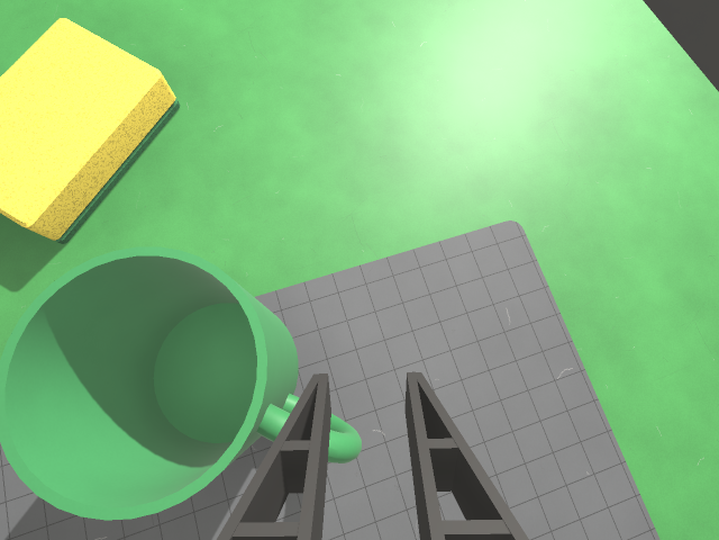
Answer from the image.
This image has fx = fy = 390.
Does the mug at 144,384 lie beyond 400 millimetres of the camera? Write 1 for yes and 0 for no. 0
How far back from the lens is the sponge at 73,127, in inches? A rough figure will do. 8 inches
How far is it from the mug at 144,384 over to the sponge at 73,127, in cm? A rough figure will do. 14 centimetres
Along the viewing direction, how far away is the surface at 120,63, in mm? 219 millimetres
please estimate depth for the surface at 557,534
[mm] 198 millimetres
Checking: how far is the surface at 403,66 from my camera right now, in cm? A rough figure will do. 27 centimetres
